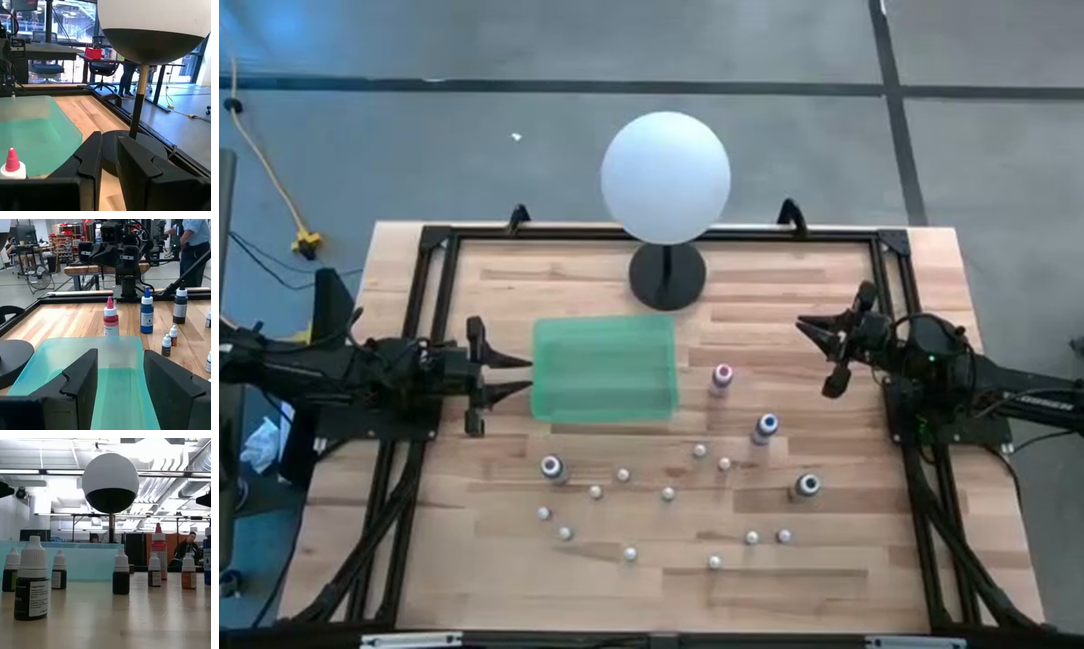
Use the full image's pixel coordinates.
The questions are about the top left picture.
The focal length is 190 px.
The side-to-side move that centers the gripper on the pink-topped bottle at (12, 165) is 9.8 cm left.
The approach depth from the fingertips to the pink-topped bottle at (12, 165) is about 7.6 cm.
According to the wrist camera, the pink-topped bottle at (12, 165) sits relative to the claw's center line at 7.8 cm down.
